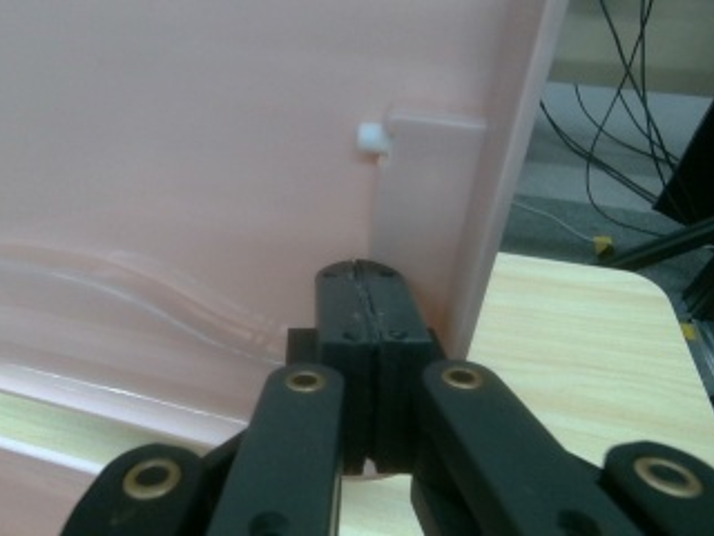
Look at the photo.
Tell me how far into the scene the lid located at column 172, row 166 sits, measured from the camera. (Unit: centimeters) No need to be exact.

14 centimeters

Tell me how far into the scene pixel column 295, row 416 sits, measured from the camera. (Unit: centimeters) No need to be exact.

6 centimeters

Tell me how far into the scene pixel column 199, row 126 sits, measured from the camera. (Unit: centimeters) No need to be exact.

13 centimeters

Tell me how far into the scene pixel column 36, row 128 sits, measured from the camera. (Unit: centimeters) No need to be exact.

14 centimeters

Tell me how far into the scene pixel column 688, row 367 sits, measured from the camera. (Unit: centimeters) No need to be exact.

32 centimeters

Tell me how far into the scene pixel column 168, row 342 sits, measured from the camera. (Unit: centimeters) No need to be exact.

16 centimeters

